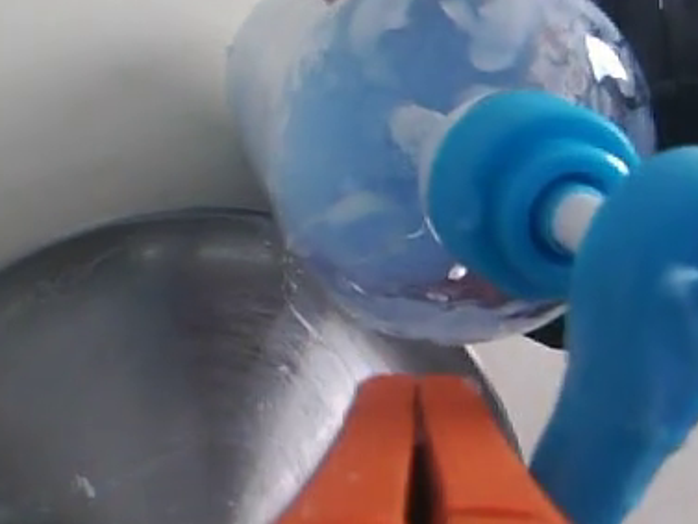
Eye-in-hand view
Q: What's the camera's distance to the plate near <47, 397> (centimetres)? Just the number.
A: 29.9
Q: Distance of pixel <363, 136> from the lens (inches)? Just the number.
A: 6.3
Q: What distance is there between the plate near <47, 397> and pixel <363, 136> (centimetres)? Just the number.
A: 18.1
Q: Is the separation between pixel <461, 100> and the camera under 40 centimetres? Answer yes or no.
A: Yes.
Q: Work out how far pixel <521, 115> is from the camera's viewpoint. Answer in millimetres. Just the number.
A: 126
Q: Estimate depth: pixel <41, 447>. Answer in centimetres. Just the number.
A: 29.9
